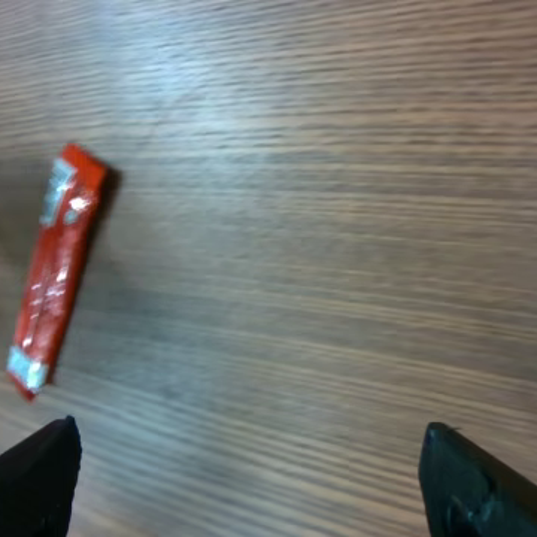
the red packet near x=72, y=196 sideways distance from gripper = left 9 centimeters
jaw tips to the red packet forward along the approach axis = 16 centimeters
